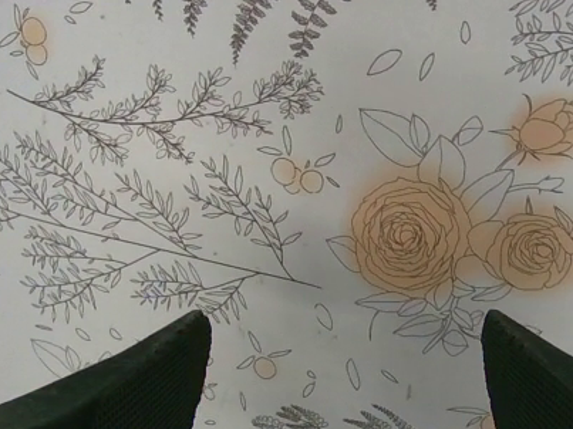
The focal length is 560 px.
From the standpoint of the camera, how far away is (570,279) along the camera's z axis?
0.172 metres

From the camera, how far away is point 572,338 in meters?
0.176

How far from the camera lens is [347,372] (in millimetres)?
205

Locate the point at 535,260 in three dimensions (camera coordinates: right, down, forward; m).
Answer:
(0.082, 0.015, 0.175)

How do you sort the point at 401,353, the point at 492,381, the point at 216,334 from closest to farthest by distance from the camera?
the point at 492,381
the point at 401,353
the point at 216,334

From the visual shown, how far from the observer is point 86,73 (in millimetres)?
213

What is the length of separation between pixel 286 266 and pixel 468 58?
0.306 feet

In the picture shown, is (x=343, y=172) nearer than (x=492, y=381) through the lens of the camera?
No

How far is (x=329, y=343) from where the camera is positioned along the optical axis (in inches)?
8.05

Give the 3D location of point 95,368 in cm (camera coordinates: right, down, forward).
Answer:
(-3.4, 2.8, 10.4)

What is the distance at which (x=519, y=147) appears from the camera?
0.557 feet

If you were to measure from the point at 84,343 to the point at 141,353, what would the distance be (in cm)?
14.2

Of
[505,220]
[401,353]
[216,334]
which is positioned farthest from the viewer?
[216,334]

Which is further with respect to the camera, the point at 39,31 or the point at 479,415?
the point at 39,31

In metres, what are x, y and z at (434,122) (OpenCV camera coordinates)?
(0.048, -0.029, 0.177)

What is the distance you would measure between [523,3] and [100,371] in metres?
0.150

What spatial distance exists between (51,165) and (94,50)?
48 mm

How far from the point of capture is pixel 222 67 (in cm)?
19.6

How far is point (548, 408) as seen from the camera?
9.3 cm

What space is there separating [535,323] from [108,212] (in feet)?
0.531

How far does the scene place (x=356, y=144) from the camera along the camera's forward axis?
186 millimetres

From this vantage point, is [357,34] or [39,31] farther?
[39,31]

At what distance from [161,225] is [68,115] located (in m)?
0.053
